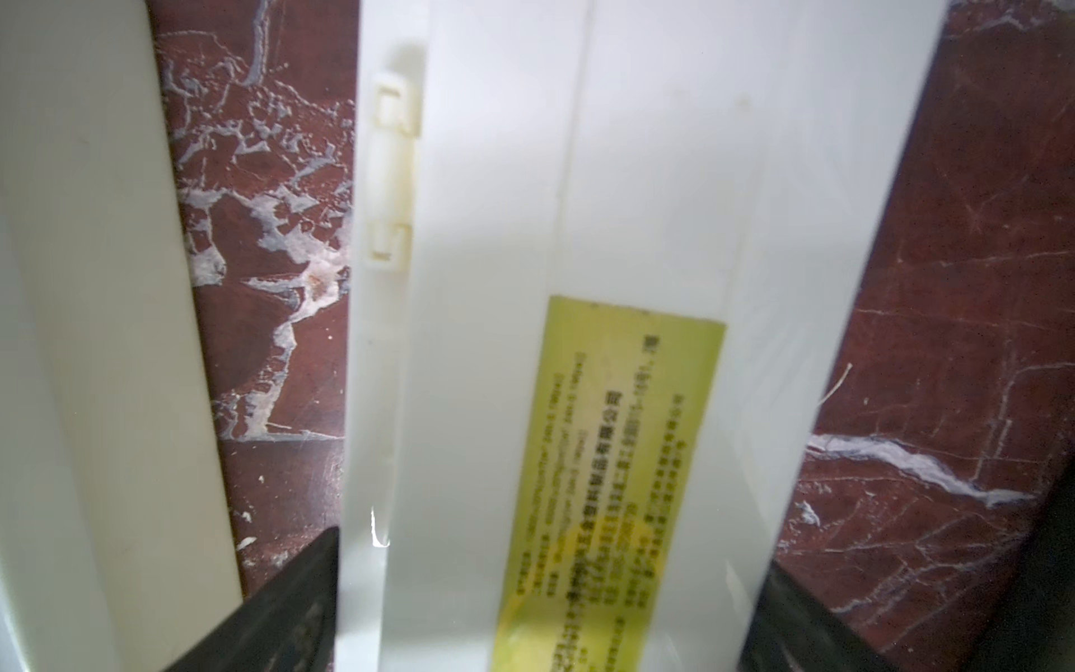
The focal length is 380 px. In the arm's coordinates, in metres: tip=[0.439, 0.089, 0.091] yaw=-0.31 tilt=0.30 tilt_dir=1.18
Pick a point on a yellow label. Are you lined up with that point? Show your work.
Yellow label: pixel (629, 365)
Spot straight below the gripper: (531, 546)
Error right in the picture ≈ 0.016 m
Error up in the picture ≈ 0.049 m
Picture right, in the arm's axes = (cos(yaw), sin(yaw)) = (cos(-0.31), sin(-0.31)) = (0.952, -0.305)
Picture up, in the arm's axes = (-sin(yaw), cos(yaw)) = (0.305, 0.952)
Move = error right × picture right + error up × picture up = 0.016 × (0.952, -0.305) + 0.049 × (0.305, 0.952) = (0.030, 0.042) m
Target = tip + move = (0.439, 0.089) + (0.030, 0.042) = (0.469, 0.131) m
Length of the move = √(0.030² + 0.042²) = 0.052 m
Lined up (within 0.02 m)? 0.052 ≥ 0.02, so no
